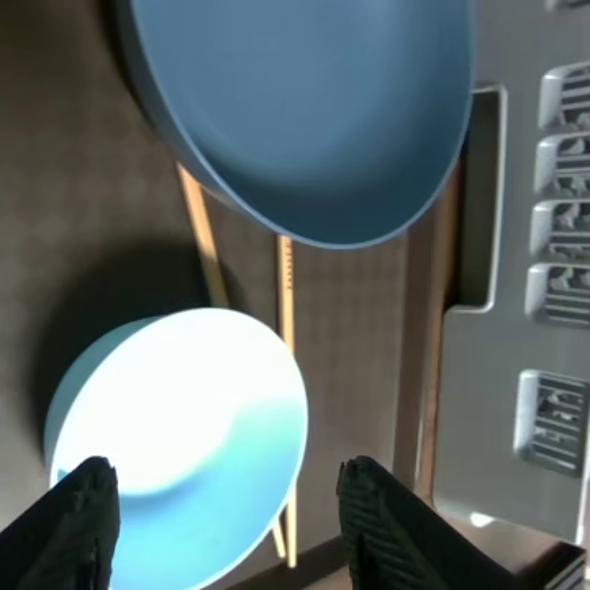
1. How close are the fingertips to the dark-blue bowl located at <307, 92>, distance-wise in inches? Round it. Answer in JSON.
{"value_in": 9}
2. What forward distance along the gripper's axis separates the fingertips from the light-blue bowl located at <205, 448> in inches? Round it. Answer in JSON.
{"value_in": 5}
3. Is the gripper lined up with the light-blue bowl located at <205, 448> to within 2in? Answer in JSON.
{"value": false}
